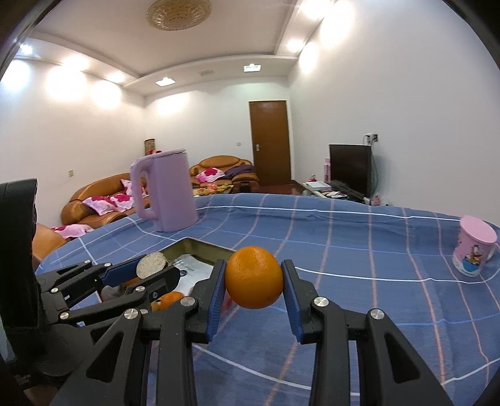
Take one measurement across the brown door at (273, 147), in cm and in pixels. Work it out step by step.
Physical size ~ 88.7 cm
Edge pixels: (252, 149), (290, 146)
Apparent size = sqrt((290 - 252)**2 + (149 - 146)**2) = 38 px
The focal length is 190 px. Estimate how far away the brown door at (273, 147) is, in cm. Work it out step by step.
Depth = focal length * physical size / apparent size = 190 * 88.7 / 38 = 443.5 cm
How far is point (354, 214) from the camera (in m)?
0.373
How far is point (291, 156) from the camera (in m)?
4.337
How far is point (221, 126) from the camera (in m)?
4.012
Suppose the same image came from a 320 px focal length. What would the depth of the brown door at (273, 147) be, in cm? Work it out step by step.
Depth = focal length * physical size / apparent size = 320 * 88.7 / 38 = 746.9 cm
